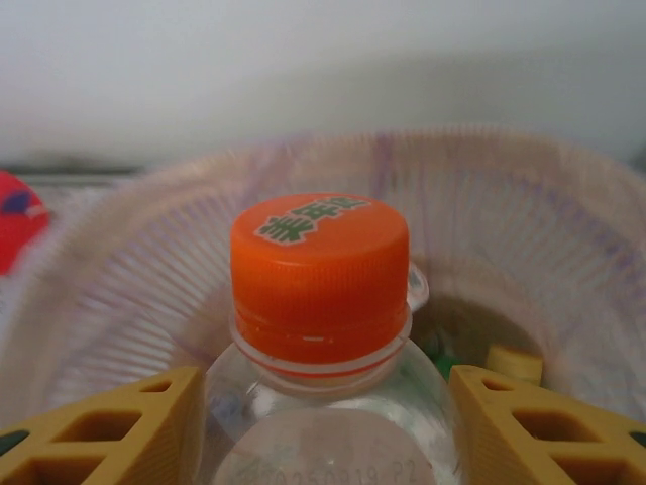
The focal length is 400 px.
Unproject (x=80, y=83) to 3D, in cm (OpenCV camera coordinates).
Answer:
(-27.6, -17.9, 44.7)

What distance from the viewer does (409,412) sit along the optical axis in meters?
0.077

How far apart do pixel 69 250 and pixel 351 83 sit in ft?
1.106

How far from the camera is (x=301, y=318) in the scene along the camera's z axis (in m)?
0.067

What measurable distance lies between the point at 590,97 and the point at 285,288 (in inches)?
18.16

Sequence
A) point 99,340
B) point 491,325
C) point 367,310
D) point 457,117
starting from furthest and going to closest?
1. point 457,117
2. point 491,325
3. point 99,340
4. point 367,310

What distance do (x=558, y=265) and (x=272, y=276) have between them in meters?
0.159

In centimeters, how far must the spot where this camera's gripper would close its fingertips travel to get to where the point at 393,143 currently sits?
10.5

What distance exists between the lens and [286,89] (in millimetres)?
430

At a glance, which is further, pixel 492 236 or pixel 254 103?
pixel 254 103

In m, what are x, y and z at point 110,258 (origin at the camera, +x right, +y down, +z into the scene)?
(-0.088, 0.007, 0.163)

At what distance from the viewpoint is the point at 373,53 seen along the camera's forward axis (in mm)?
378

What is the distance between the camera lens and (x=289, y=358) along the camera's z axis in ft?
0.233

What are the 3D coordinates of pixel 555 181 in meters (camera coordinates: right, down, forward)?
(0.090, -0.023, 0.153)

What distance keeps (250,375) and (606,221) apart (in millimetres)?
139

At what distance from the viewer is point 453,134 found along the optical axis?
6.22 inches

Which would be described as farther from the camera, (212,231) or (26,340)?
(212,231)

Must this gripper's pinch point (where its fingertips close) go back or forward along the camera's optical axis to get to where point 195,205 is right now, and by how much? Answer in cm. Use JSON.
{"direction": "forward", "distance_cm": 7.8}

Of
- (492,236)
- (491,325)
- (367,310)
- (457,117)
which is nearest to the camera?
(367,310)

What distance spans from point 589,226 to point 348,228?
12.5cm

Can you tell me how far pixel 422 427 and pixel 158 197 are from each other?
0.452 feet

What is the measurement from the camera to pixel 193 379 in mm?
83

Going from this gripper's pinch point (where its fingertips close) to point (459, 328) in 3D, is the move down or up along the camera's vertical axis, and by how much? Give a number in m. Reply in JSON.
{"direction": "down", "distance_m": 0.026}

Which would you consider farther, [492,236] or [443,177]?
[492,236]

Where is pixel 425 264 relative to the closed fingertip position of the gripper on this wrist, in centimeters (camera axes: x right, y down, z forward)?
(5.9, -2.1, 14.0)

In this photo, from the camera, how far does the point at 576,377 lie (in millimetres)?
198

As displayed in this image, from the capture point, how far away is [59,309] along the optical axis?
153 millimetres
